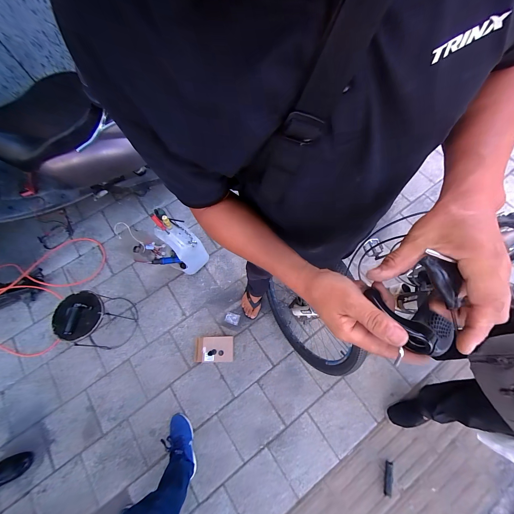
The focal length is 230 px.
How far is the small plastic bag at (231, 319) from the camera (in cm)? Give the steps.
Edge pixels: (224, 316), (239, 321)
True size across the view: about 8.8 cm
Size in pixels = sqrt((239 - 224)^2 + (321 - 316)^2) = 16 px
Depth = focal length * true size / size in pixels = 230 * 8.8 / 16 = 126.5 cm
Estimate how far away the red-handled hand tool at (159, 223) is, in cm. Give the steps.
Edge pixels: (150, 215), (166, 231)
True size across the view: about 11.0 cm
Size in pixels = sqrt((166 - 150)^2 + (231 - 215)^2) = 23 px
Depth = focal length * true size / size in pixels = 230 * 11.0 / 23 = 110.0 cm
